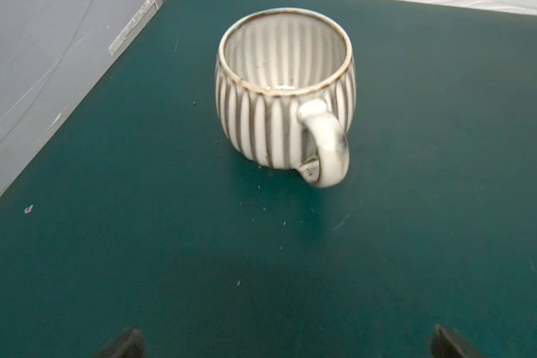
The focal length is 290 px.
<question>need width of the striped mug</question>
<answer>~3.5 in</answer>
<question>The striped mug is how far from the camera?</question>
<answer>~6.5 in</answer>
